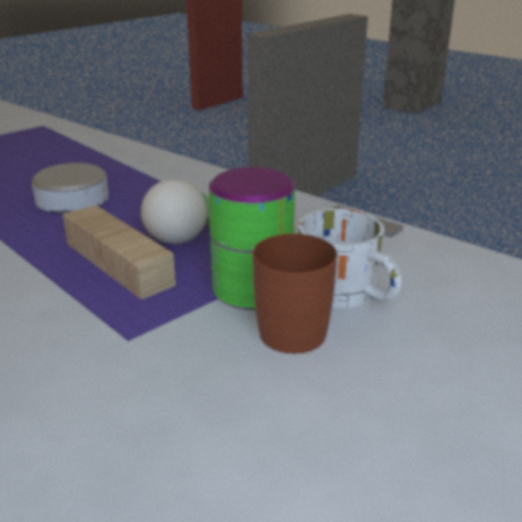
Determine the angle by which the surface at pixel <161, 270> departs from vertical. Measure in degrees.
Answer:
Approximately 0 deg.
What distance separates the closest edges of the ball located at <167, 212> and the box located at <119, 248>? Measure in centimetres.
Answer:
Approximately 2.0 cm.
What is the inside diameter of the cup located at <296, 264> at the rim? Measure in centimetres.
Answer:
Approximately 6.4 cm.
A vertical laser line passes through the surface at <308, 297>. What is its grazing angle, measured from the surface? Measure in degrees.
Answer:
Approximately 2 deg.
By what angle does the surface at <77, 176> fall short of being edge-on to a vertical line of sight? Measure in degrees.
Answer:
Approximately 90 deg.
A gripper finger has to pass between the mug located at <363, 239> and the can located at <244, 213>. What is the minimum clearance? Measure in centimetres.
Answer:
Approximately 0.5 cm.
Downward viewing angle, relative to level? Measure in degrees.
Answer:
Approximately 29 deg.
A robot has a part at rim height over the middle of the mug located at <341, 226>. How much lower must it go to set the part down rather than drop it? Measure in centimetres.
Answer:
Approximately 5.6 cm.
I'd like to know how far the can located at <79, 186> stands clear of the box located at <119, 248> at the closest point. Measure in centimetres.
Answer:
Approximately 6.1 cm.
